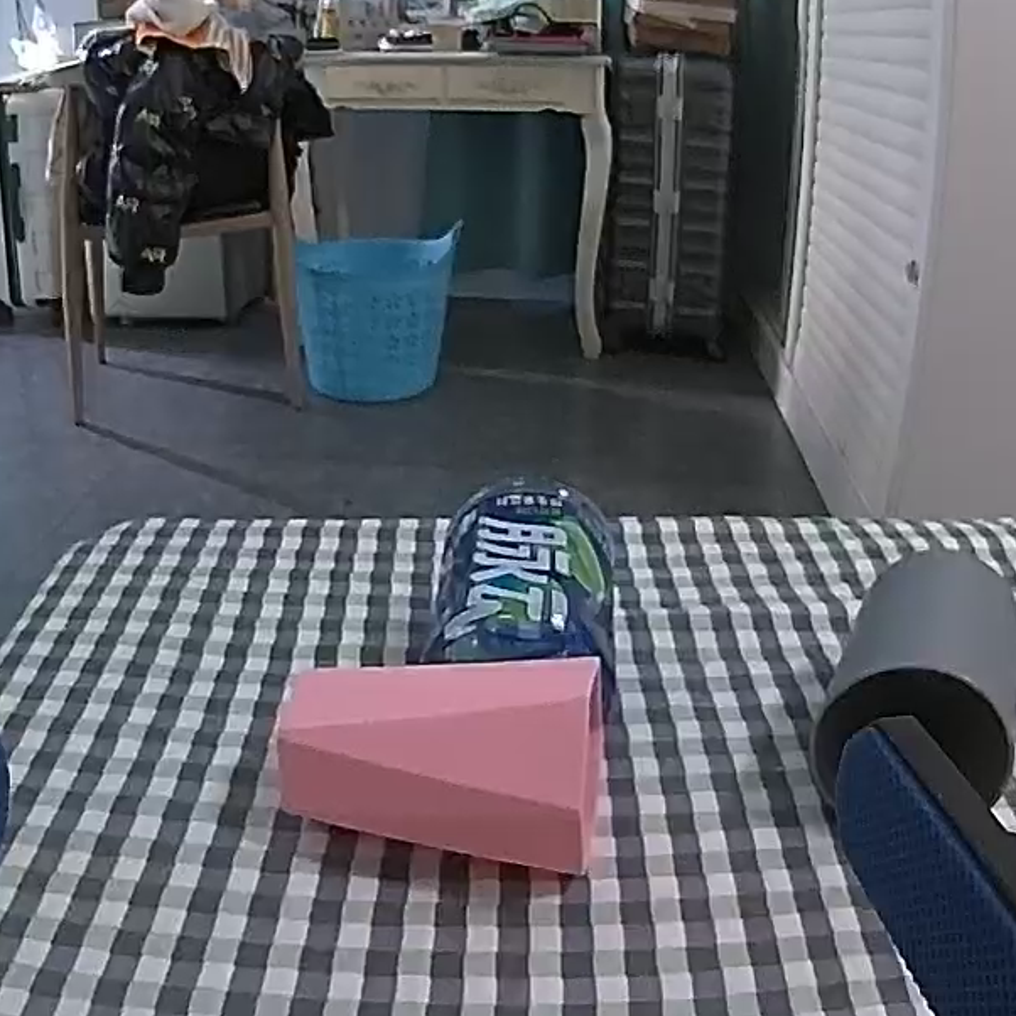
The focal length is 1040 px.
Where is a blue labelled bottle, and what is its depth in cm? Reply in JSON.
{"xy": [522, 576], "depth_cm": 35.8}
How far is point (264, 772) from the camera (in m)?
0.353
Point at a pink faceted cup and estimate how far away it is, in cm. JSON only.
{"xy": [451, 762], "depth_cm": 29.1}
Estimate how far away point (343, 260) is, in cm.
216.8
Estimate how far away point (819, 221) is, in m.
1.832
